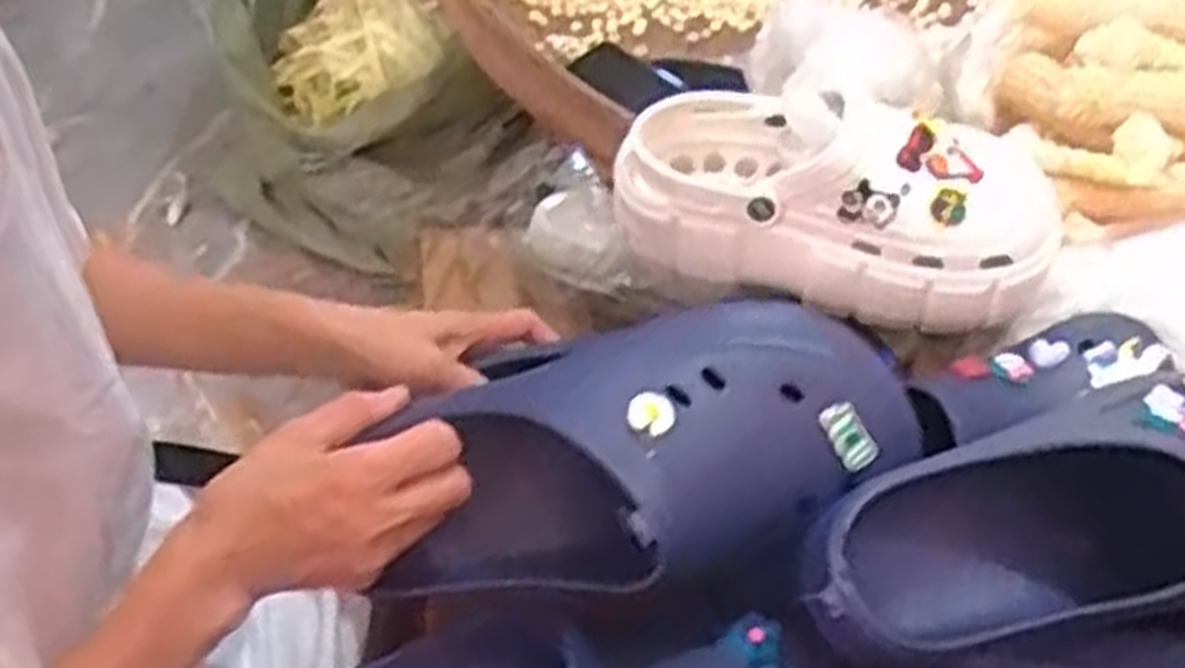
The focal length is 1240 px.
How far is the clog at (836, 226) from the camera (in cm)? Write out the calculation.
Edge pixels: (616, 154), (1054, 257)
Real size ≈ 25.7 cm
Apparent size = √((1054 − 616)² + (257 − 154)²) = 450 px
Depth = focal length × real size ÷ apparent size = 1240 × 25.7 ÷ 450 = 70.8 cm
